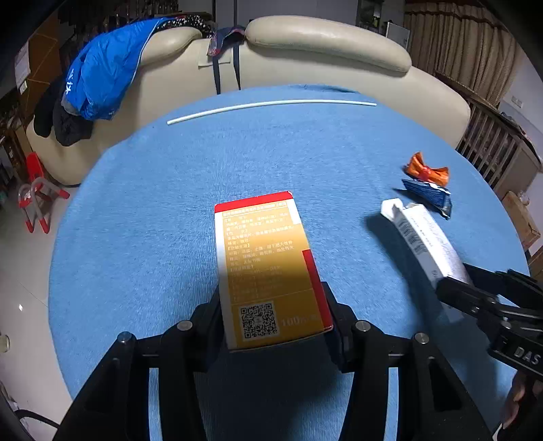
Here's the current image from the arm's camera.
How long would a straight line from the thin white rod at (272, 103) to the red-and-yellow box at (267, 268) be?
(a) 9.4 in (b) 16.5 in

(b)

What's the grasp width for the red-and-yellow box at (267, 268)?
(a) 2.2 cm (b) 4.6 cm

(b)

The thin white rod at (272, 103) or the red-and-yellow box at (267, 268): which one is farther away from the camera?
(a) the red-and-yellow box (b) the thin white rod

(b)

